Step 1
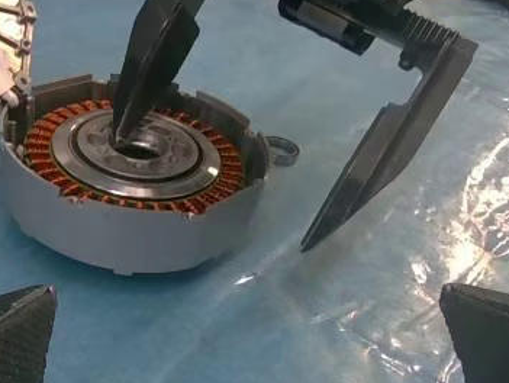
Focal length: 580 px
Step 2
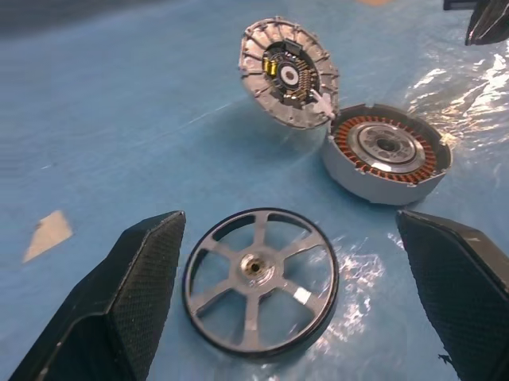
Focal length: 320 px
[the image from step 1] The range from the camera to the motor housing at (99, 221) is 16 centimeters.
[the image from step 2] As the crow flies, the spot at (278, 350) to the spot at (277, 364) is 1 centimeter.
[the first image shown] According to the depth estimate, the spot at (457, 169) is 31 centimeters from the camera.
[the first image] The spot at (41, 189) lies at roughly 17 centimeters from the camera.
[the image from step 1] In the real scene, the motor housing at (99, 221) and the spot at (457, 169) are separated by 21 centimeters, point to point.
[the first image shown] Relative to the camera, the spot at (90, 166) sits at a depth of 18 centimeters.
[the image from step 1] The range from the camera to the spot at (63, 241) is 17 centimeters.
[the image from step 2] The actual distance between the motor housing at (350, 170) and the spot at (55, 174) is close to 21 centimeters.
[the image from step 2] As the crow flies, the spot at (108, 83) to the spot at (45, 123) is 7 centimeters.
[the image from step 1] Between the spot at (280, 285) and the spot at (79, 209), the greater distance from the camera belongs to the spot at (280, 285).
